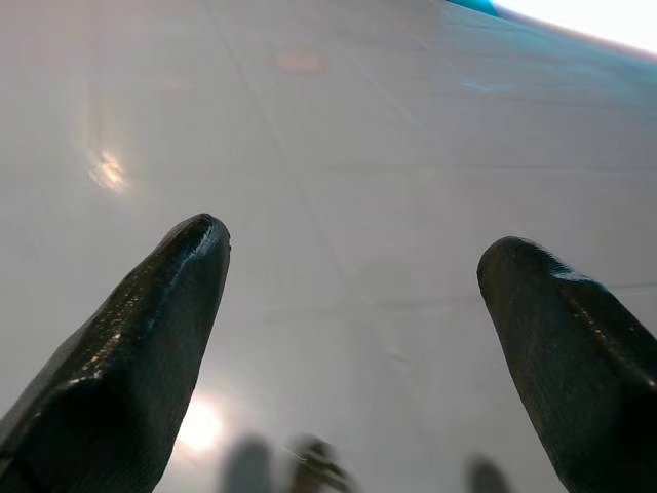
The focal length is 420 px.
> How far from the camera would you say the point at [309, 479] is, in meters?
Around 0.127 m.
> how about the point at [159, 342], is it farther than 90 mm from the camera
no
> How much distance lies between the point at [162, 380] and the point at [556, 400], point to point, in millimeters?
About 68 mm, straight-line.
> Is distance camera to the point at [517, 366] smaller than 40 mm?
no
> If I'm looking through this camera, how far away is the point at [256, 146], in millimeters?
Approximately 258 mm.
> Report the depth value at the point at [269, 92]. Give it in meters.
That's 0.314 m.
